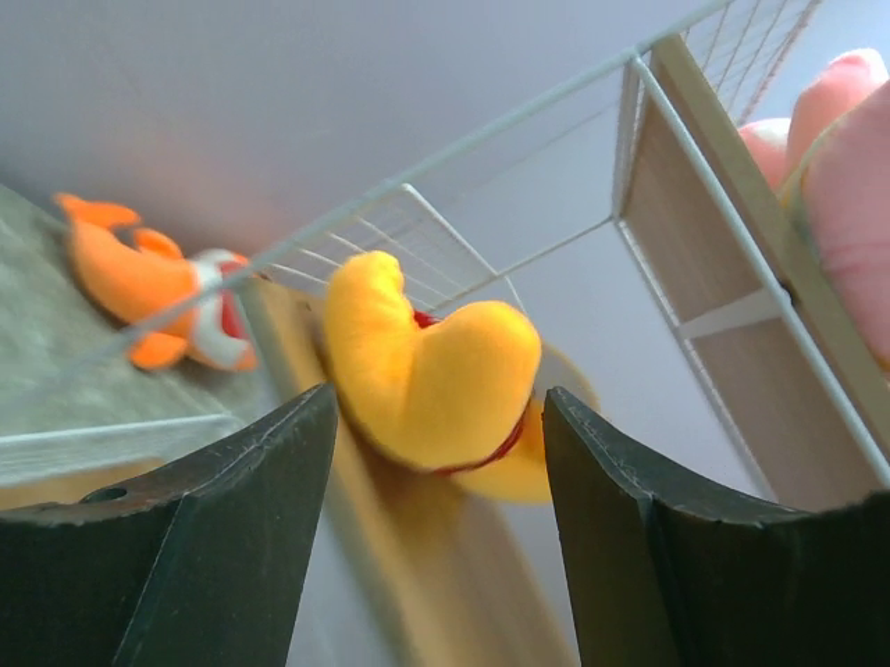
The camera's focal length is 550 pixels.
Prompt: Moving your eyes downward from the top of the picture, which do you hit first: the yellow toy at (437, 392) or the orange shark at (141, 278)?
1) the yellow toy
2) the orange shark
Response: 2) the orange shark

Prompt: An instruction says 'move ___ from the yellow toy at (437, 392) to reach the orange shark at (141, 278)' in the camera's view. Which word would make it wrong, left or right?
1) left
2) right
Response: 2) right

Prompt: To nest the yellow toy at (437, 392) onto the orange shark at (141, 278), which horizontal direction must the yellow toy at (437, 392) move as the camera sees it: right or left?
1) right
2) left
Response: 2) left

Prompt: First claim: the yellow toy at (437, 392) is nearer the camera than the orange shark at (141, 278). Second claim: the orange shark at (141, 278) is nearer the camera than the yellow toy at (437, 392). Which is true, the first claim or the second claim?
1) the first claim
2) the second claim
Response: 1) the first claim

